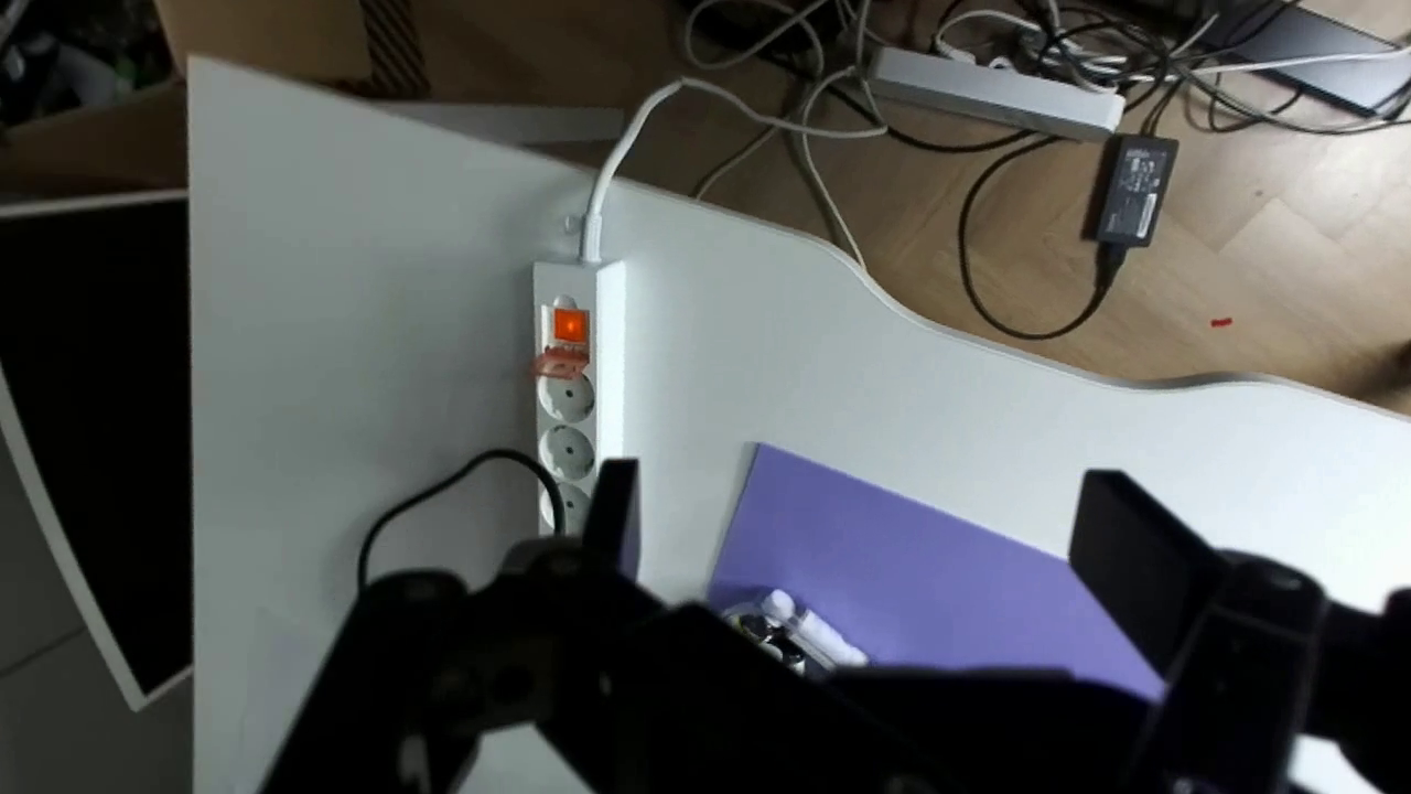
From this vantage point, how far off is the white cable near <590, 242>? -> 49.6 centimetres
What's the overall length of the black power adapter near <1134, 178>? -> 18.2 centimetres
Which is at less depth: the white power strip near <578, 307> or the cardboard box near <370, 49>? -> The white power strip
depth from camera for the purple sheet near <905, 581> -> 54.1 centimetres
